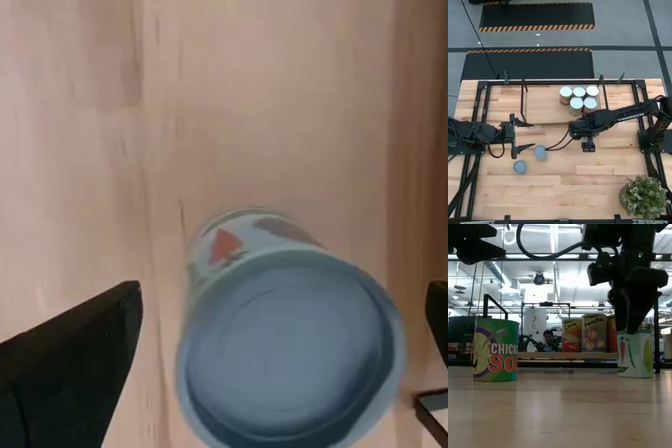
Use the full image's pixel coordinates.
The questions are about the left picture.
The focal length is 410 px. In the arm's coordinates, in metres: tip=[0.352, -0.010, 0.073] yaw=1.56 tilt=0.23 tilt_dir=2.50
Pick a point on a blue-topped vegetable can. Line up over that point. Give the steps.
Blue-topped vegetable can: pixel (286, 342)
Spot straight below the gripper: (291, 296)
Offset right in the picture ≈ -0.002 m
Offset up in the picture ≈ -0.012 m
Picture right, in the arm's axes = (cos(yaw), sin(yaw)) = (cos(1.56), sin(1.56)) = (0.011, 1.000)
Picture up, in the arm's axes = (-sin(yaw), cos(yaw)) = (-1.000, 0.011)
Move = offset right × picture right + offset up × picture up = -0.002 × (0.011, 1.000) + (-0.012) × (-1.000, 0.011) = (0.012, -0.002) m
Goal = tip + move = (0.352, -0.010) + (0.012, -0.002) = (0.364, -0.012) m
Distance to move = √(0.012² + (-0.002)²) = 0.012 m
Lined up before the move (within 0.02 m)? 0.012 < 0.02, so yes
